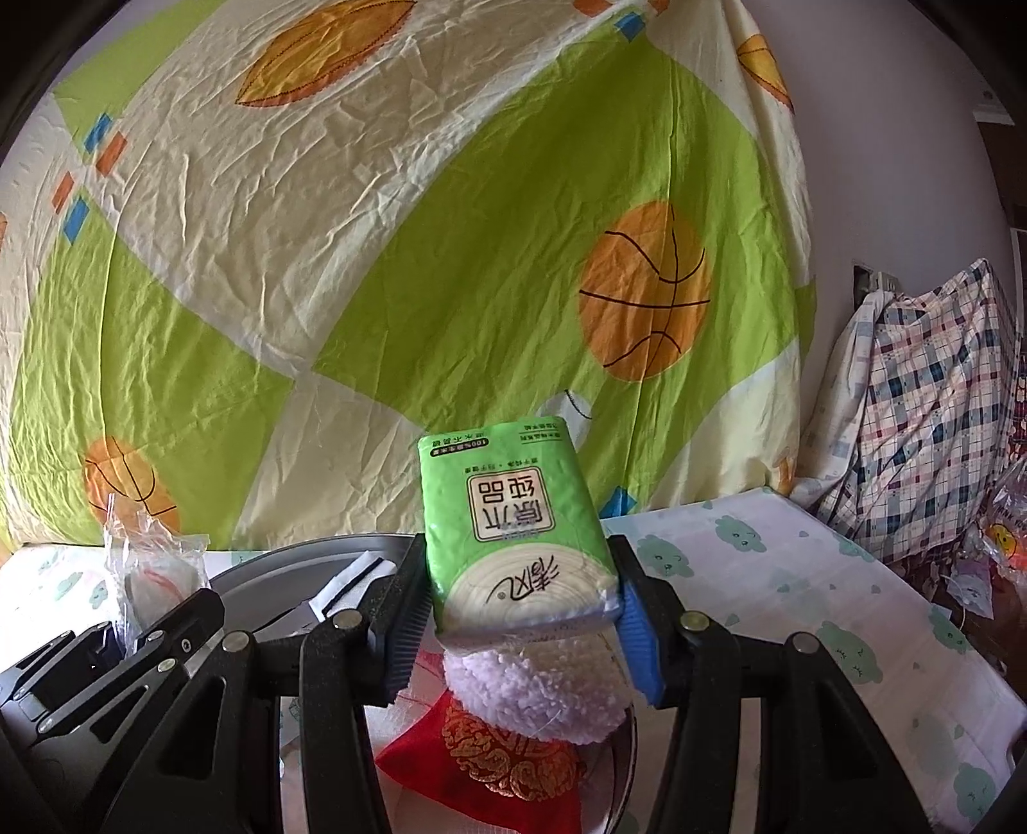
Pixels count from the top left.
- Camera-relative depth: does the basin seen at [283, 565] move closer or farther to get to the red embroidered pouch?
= closer
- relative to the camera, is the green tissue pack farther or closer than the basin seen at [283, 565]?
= closer
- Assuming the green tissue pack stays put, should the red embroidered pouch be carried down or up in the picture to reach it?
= up
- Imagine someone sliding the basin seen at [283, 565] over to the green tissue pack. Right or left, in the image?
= right
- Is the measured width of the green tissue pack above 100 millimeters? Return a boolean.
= false
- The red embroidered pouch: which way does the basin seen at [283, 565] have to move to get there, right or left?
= right
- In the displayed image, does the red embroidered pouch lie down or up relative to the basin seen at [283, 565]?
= down
